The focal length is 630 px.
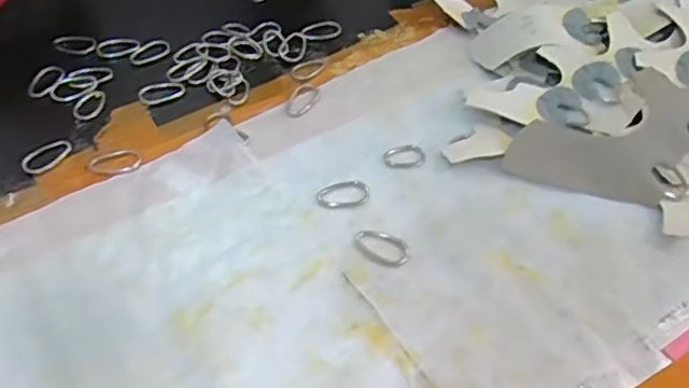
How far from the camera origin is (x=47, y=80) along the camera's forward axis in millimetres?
471

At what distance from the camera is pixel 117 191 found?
1.322 ft

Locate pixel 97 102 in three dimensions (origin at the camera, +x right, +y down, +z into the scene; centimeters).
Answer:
(-18.2, -6.7, 46.2)

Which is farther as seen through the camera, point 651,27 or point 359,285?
point 651,27

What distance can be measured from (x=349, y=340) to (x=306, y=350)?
24mm

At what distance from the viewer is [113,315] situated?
0.352 meters

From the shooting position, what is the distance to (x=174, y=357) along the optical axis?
337mm

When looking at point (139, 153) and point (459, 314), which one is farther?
point (139, 153)

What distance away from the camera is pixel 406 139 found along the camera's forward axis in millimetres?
441

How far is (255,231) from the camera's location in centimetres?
38.7

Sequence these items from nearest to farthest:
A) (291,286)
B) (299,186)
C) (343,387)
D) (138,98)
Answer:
(343,387)
(291,286)
(299,186)
(138,98)

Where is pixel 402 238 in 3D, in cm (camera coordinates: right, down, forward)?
(3.6, 2.8, 38.7)

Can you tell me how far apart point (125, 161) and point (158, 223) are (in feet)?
0.201

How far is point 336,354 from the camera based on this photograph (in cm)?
33.7

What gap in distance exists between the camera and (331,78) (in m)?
0.481

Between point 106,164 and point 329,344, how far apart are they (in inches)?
7.89

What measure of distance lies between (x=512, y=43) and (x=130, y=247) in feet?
1.021

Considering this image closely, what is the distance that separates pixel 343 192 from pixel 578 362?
17.0 centimetres

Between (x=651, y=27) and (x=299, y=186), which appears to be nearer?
(x=299, y=186)

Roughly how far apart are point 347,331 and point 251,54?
251mm

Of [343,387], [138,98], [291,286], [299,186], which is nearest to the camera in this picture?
[343,387]

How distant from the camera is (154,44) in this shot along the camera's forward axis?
505 millimetres

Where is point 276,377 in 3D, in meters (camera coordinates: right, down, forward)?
(-0.036, 0.096, 0.327)
